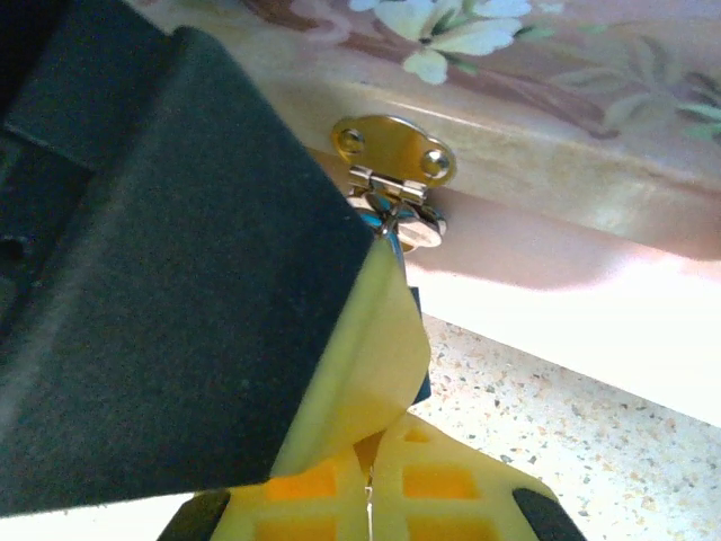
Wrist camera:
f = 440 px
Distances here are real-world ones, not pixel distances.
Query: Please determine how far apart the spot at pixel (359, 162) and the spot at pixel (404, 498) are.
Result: 2.4 inches.
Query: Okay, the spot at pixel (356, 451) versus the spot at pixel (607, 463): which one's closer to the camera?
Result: The spot at pixel (356, 451).
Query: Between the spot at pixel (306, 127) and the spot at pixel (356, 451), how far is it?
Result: 2.4 inches.
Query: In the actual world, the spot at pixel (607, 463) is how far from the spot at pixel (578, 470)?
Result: 0.4 inches.
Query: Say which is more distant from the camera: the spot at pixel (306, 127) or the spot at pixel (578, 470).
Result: The spot at pixel (578, 470).
